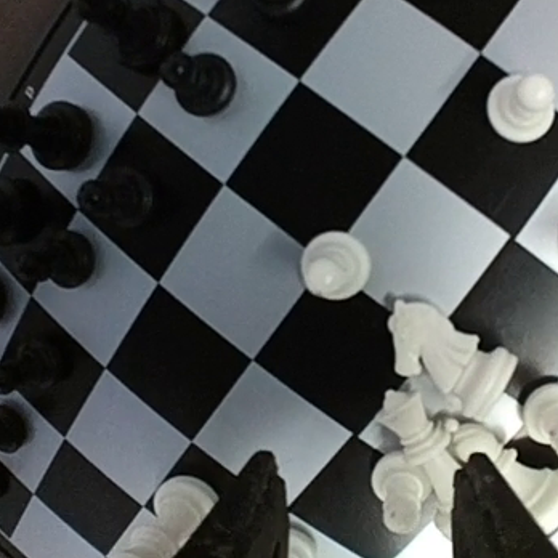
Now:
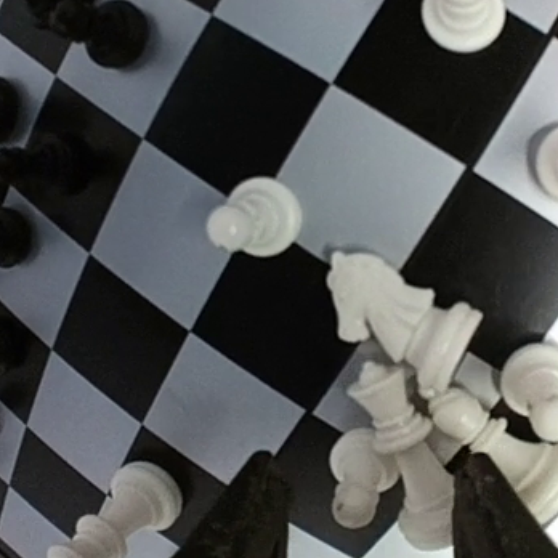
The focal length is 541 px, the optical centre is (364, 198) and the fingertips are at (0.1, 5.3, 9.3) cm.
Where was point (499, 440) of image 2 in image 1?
[512, 466]
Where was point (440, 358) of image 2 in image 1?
[485, 393]
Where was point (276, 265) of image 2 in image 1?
[339, 307]
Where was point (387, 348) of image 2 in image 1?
[438, 383]
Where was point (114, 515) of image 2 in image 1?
[168, 524]
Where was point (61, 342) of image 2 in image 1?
[117, 362]
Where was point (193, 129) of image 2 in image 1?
[274, 181]
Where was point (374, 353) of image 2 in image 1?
[426, 386]
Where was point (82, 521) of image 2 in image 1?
[140, 530]
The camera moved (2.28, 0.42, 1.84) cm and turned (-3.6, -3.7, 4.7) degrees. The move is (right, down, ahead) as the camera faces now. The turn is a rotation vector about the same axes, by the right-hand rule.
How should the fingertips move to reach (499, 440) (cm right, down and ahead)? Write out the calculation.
Same point in image 1: (512, 466)
Lens distortion: too large to triangulate
Estimated depth ≈ 9.8 cm
Right of the camera ≈ 2.7 cm
Down from the camera ≈ 4.8 cm
From the fingertips = (right, down, depth) − fingertips = (2.7, 4.8, 9.8) − (0.1, 5.3, 9.3) = (2.6, -0.5, 0.5) cm
If I closed now, would that point be between the fingertips? maybe
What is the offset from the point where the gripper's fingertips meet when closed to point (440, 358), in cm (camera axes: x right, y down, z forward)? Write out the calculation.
Same point in image 1: (485, 393)
Lens distortion: large, but it has little effect on this depth
Without the rotation = (485, 393) rotated by (3.6, 3.7, -4.7) degrees = (534, 347)
Shift in x = 534 − 440 = 94 px
Pixels from centre = 534 − 364 = 170 px
Depth = (focal length × move right − pixels from centre × move ahead) ÷ shift = (541 × 2.28 − 170 × 1.84) ÷ 94 = (1233.48 − 312.8) ÷ 94 = 920.68 ÷ 94 = 9.8 cm
Right of the camera = (x − centre x) × depth ÷ focal length = (440 − 364) × 9.8 ÷ 541 = 1.4 cm
Down from the camera = (y − centre y) × depth ÷ focal length = (358 − 198) × 9.8 ÷ 541 = 2.9 cm
From the fingertips = (right, down, depth) − fingertips = (1.4, 2.9, 9.8) − (0.1, 5.3, 9.3) = (1.3, -2.4, 0.5) cm
If I closed now, would that point be between the fingertips? no
